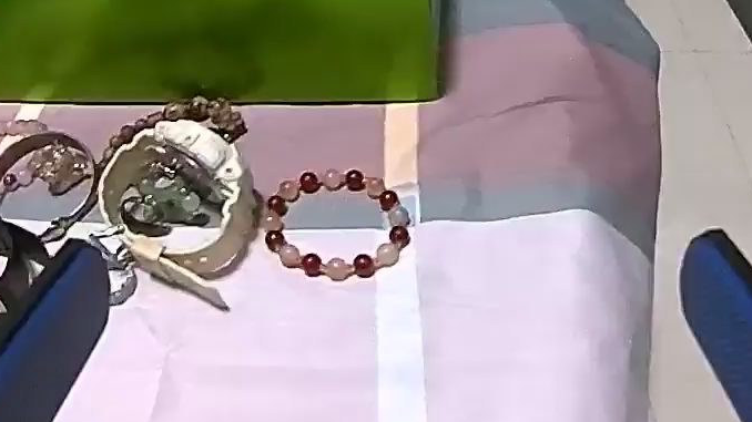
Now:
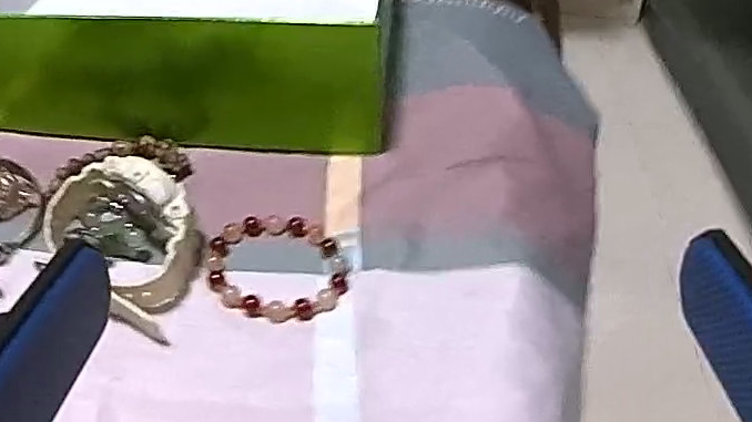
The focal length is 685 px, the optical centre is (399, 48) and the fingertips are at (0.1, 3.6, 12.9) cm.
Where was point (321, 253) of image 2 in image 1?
[380, 206]
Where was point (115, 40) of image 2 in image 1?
[162, 3]
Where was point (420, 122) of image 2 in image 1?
[477, 64]
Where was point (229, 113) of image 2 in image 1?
[282, 67]
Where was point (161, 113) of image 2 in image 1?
[213, 72]
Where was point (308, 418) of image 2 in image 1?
[371, 378]
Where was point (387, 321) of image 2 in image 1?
[449, 274]
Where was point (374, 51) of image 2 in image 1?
out of view
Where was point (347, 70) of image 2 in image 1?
[399, 15]
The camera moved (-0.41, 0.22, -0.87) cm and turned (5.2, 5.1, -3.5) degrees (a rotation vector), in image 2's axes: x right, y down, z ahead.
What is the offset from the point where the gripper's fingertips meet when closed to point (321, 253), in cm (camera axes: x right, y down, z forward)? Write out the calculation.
Match in image 1: (380, 206)
Lens distortion: too large to triangulate
Depth ~ 27.4 cm
Right of the camera ~ -3.2 cm
Down from the camera ~ 8.5 cm
From the fingertips = (right, down, depth) - fingertips = (-3.2, 8.5, 27.4) - (0.1, 3.6, 12.9) = (-3.3, 4.9, 14.5) cm
If I closed now, would that point be between the fingertips? no
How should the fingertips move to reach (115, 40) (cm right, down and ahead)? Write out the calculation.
Match in image 1: (162, 3)
Lens distortion: too large to triangulate
Depth ~ 30.0 cm
Right of the camera ~ -13.2 cm
Down from the camera ~ -0.4 cm
From the fingertips = (right, down, depth) - fingertips = (-13.2, -0.4, 30.0) - (0.1, 3.6, 12.9) = (-13.3, -4.0, 17.1) cm
If I closed now, would that point be between the fingertips? no
